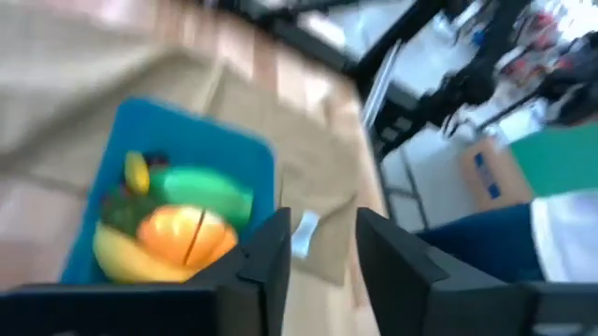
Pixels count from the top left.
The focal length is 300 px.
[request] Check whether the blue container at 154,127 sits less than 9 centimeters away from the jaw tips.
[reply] No.
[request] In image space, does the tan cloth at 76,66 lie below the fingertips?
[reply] No.
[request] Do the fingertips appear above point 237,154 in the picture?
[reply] No.
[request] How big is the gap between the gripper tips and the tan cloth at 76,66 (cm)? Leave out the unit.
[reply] 30.7
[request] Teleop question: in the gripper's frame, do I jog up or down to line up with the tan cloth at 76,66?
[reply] up
